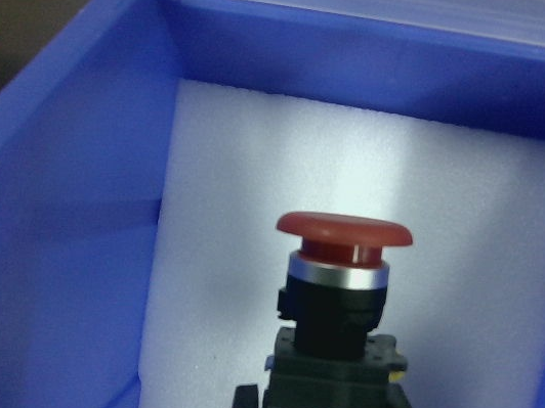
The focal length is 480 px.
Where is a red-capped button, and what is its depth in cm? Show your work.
Location: (336, 239)
Edges: (340, 264), (346, 216)
Apparent size = sqrt((346 - 340)^2 + (264 - 216)^2) = 48 px
Actual size: about 1.4 cm
Distance from the camera = focal length * actual size / apparent size = 480 * 1.4 / 48 = 14.0 cm
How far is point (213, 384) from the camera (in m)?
0.215
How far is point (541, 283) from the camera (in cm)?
19.7
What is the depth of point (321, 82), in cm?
18.8
